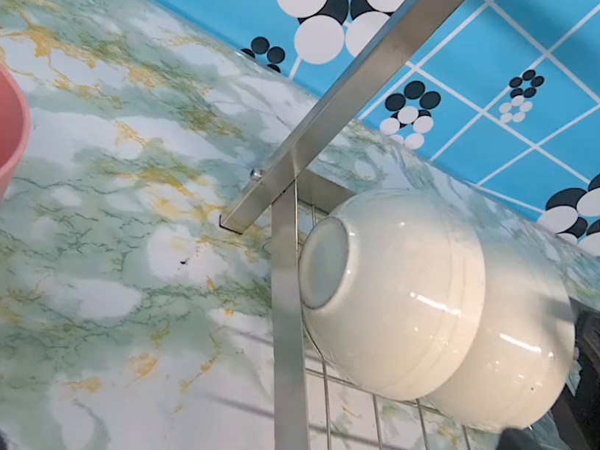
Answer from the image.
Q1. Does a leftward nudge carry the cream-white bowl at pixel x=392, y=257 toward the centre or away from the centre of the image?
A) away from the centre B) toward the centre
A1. B

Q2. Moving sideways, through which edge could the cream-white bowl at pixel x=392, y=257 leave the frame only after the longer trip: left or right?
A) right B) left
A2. B

